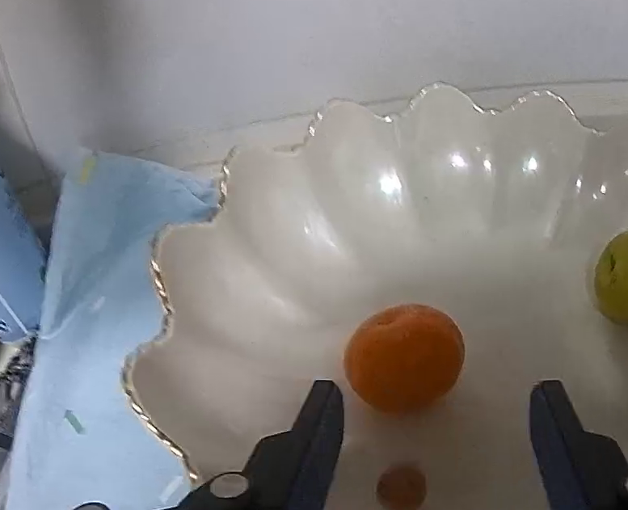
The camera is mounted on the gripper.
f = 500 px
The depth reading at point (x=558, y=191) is 25.3 cm.
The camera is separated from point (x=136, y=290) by 27.5 cm.
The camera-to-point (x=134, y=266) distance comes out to 28.2 cm.
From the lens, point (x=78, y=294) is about 26.5 cm away.
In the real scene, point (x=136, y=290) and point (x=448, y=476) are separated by 19.5 cm, point to point.
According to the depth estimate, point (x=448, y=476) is 17.3 cm from the camera.
